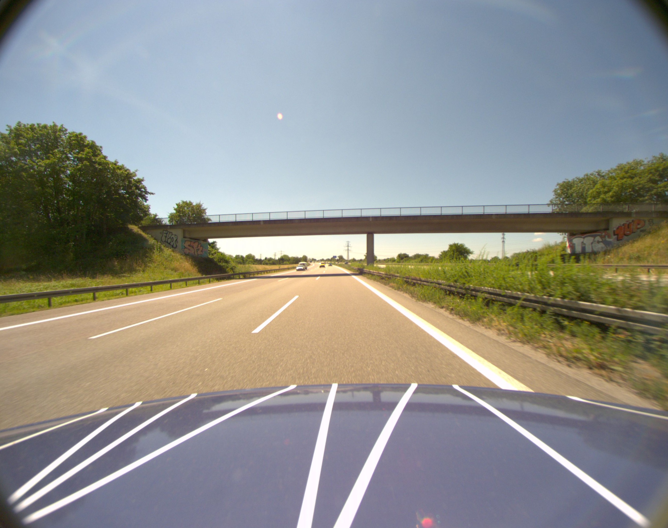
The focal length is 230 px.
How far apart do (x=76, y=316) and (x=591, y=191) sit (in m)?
57.0

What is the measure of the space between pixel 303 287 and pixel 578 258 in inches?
1304

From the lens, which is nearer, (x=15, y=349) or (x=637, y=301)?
(x=637, y=301)

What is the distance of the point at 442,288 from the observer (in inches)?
315

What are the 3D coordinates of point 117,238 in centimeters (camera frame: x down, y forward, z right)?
(-357, 2957, -2750)

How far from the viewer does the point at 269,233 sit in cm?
3286

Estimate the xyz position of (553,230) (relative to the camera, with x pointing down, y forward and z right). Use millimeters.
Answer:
(-4341, 28432, 26399)

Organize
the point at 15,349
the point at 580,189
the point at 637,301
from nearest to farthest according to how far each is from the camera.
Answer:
1. the point at 637,301
2. the point at 15,349
3. the point at 580,189

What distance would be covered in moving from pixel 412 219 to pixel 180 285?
25.9 metres

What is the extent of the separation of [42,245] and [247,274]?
2216cm

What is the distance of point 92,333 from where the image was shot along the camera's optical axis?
636 cm

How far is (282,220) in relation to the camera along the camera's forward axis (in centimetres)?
3037

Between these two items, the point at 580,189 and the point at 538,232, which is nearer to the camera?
the point at 538,232

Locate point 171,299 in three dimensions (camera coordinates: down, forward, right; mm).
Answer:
(1818, 13077, -9150)

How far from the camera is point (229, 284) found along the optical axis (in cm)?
2180

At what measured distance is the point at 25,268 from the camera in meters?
23.8

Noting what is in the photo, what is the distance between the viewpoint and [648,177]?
31935mm

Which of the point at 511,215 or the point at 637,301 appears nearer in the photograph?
the point at 637,301

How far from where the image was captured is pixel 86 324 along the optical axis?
7574mm

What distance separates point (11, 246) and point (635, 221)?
6396 centimetres

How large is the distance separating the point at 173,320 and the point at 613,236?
1602 inches

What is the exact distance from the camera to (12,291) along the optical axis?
1445cm

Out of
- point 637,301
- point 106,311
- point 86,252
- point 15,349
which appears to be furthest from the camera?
point 86,252
